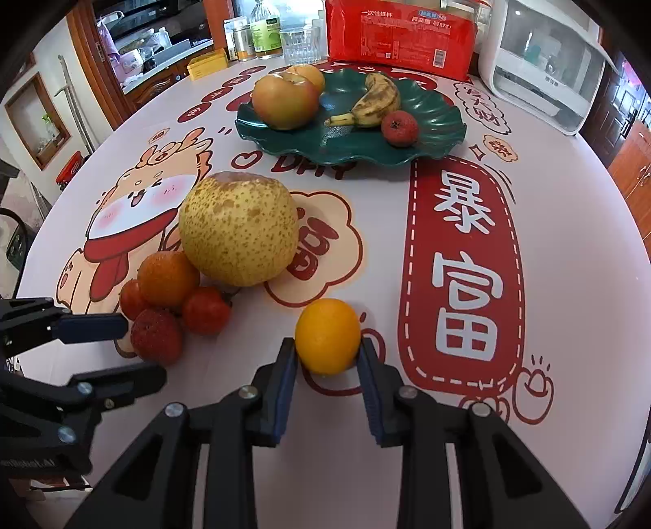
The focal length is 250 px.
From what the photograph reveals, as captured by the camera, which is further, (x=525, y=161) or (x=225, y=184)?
(x=525, y=161)

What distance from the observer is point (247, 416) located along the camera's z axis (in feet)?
0.228

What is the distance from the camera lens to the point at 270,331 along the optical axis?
0.441 ft

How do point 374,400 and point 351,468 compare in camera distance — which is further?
point 351,468

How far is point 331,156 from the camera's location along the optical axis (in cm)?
17.4

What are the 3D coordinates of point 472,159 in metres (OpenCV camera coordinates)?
(0.147, -0.122, 0.198)

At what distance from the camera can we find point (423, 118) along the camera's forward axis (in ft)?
0.692

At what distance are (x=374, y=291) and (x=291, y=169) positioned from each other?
0.125 meters

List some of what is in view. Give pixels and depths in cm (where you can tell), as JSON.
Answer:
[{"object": "big yellow pear", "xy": [240, 227], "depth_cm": 10.3}, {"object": "yellow box", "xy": [207, 63]}, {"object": "red package", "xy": [401, 32]}, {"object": "white appliance", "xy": [545, 65]}, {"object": "green plate", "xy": [440, 134], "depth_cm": 18.7}, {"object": "printed tablecloth", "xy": [570, 265]}]

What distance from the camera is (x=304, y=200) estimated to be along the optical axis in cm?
17.5

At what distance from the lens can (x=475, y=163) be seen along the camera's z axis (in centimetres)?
19.4

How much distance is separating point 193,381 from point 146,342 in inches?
1.41

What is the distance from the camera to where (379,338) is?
13.0cm

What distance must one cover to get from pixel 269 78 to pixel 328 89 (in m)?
0.112

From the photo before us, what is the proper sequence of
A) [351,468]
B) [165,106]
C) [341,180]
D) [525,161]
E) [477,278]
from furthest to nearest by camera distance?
1. [165,106]
2. [525,161]
3. [341,180]
4. [477,278]
5. [351,468]

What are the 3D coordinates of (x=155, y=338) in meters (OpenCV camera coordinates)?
(-0.095, 0.033, 0.112)

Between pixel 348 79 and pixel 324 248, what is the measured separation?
0.883ft

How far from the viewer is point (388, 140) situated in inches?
7.38
